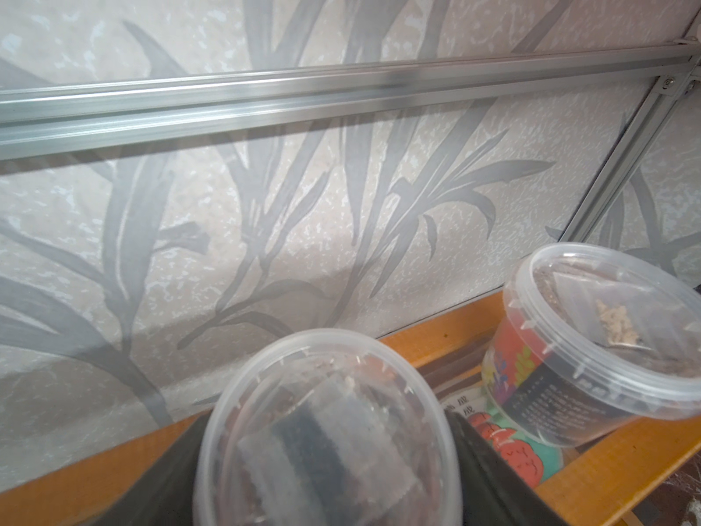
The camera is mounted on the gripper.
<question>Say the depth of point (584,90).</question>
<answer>Depth: 0.439 metres.</answer>
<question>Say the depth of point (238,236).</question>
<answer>Depth: 0.306 metres.</answer>
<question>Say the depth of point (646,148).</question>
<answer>Depth: 0.529 metres.</answer>
